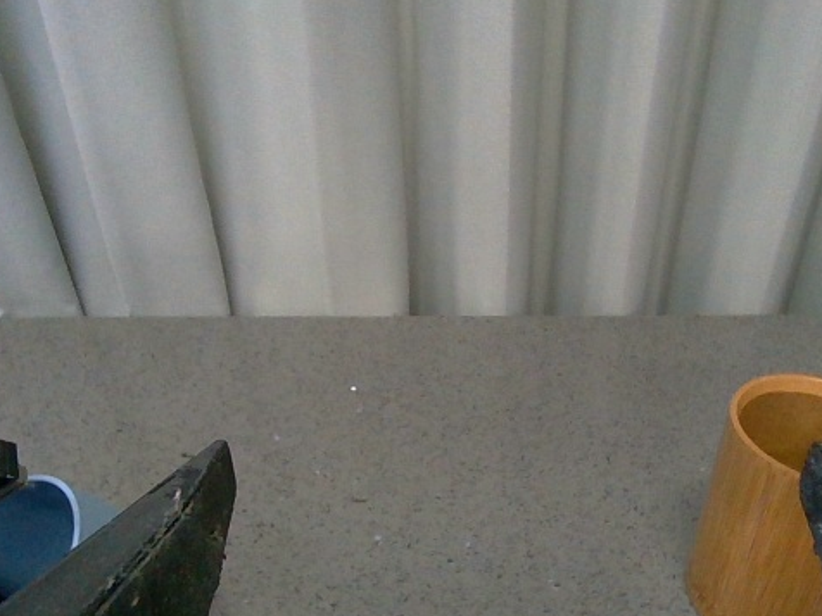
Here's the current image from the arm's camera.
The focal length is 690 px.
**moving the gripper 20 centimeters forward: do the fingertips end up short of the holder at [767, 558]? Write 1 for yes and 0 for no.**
0

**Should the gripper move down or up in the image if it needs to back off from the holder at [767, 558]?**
Up.

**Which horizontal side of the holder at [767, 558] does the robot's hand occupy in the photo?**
Left.

